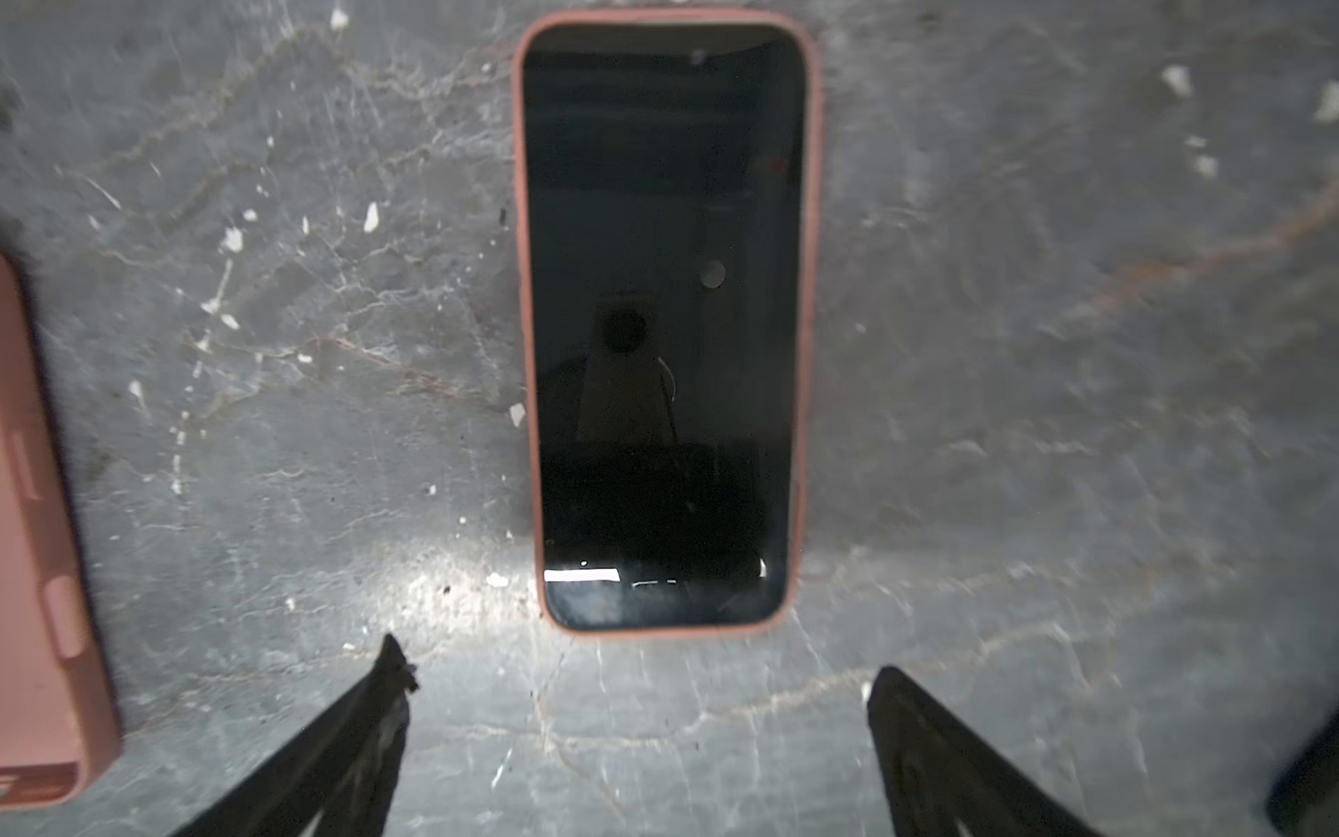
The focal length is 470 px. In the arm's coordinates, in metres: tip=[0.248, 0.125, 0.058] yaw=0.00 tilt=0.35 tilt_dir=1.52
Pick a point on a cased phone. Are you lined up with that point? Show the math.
Cased phone: at (663, 319)
Going straight down, the gripper lands at: (632, 578)
Error right in the image ≈ 0.008 m
Error up in the image ≈ 0.072 m
Image right, in the arm's axes = (cos(yaw), sin(yaw)) = (cos(0.00), sin(0.00)) = (1.000, 0.000)
Image up, in the arm's axes = (-sin(yaw), cos(yaw)) = (0.000, 1.000)
Move = error right * image right + error up * image up = 0.008 * (1.000, 0.000) + 0.072 * (0.000, 1.000) = (0.008, 0.072) m
Target = tip + move = (0.248, 0.125) + (0.008, 0.072) = (0.256, 0.197) m
Length of the move = sqrt(0.008^2 + 0.072^2) = 0.072 m
Lined up (within 0.02 m)? 0.072 >= 0.02, so no
